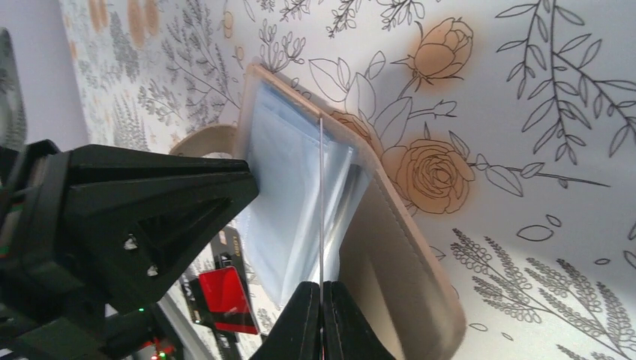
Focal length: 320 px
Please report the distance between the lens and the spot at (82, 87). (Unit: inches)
20 in
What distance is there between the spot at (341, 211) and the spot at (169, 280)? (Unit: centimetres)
10 cm
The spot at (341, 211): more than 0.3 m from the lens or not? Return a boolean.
false
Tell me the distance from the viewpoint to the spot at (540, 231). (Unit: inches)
4 in
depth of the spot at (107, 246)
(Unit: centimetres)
13 cm
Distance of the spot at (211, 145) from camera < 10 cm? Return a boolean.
false
